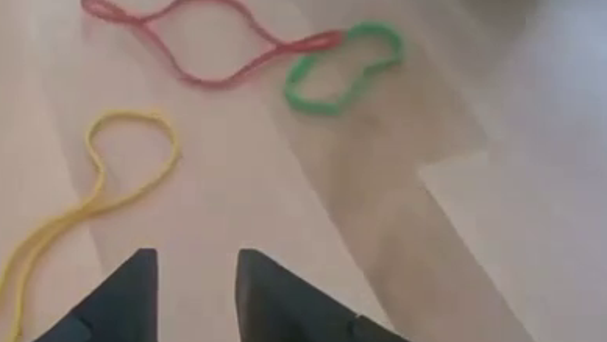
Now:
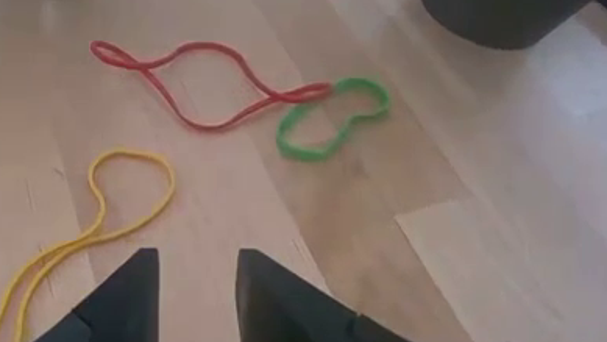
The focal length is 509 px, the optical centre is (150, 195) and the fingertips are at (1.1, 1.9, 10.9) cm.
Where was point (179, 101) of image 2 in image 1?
[179, 56]
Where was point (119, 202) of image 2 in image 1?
[119, 167]
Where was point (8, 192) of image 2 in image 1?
out of view
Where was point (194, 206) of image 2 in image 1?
[200, 169]
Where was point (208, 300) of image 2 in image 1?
[212, 279]
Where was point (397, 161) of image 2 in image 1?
[414, 111]
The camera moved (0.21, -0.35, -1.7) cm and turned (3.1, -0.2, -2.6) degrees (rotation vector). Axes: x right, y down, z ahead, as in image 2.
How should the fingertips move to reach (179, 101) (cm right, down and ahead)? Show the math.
Match in image 1: (179, 56)
Lens distortion: small
With the camera's turn undone = (179, 56) rotated by (-3.1, 0.2, 2.6) degrees = (186, 87)
Shift in y = 87 - 101 = -14 px
Pixels from centre = 87 - 195 = -108 px
Depth = (focal length * move down - pixels from centre * move ahead) / shift = (509 * (-0.35) - (-108) * (-1.7)) / (-14) = (-178.15 - 183.6) / (-14) = -361.75 / (-14) = 25.8 cm
Right of the camera = (x - centre x) * depth / focal length = (179 - 150) * 25.8 / 509 = 1.5 cm
Down from the camera = (y - centre y) * depth / focal length = (101 - 195) * 25.8 / 509 = -4.8 cm
Offset = (right, down, depth) - fingertips = (1.5, -4.8, 25.8) - (1.1, 1.9, 10.9) = (0.4, -6.7, 14.9) cm
Would the fingertips close on that exact spot? no
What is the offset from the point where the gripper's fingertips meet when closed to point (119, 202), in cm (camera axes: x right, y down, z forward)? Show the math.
Match in image 1: (119, 167)
Lens distortion: small
With the camera's turn undone = (119, 167) rotated by (-3.1, 0.2, 2.6) degrees = (122, 193)
Shift in y = 193 - 202 = -9 px, too small to triangulate
Estimated depth ~ 22.7 cm
Right of the camera = (x - centre x) * depth / focal length = (119 - 150) * 22.7 / 509 = -1.4 cm
Down from the camera = (y - centre y) * depth / focal length = (202 - 195) * 22.7 / 509 = 0.3 cm
Offset = (right, down, depth) - fingertips = (-1.4, 0.3, 22.7) - (1.1, 1.9, 10.9) = (-2.5, -1.6, 11.8) cm
Would the fingertips close on that exact spot? no
